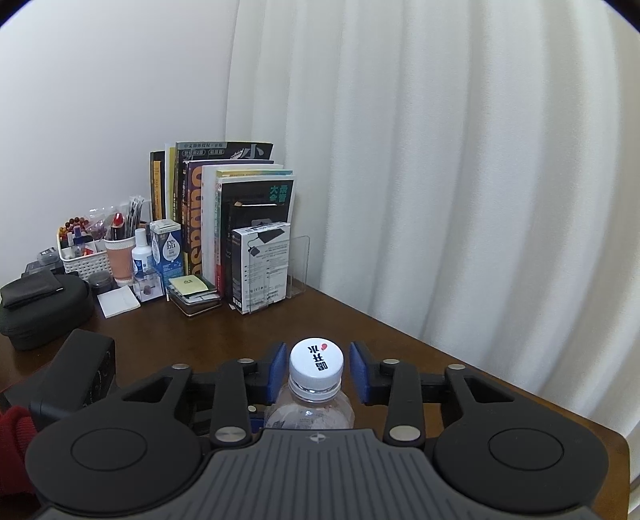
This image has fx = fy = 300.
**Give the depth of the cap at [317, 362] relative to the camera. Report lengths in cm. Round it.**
13 centimeters

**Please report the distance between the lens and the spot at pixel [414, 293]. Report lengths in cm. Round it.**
51 centimeters

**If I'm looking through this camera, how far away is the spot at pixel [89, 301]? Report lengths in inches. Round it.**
17 inches

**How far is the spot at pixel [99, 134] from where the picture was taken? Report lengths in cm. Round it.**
52 centimeters

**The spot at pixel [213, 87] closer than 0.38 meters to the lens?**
no

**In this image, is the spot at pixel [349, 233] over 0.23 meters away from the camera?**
yes

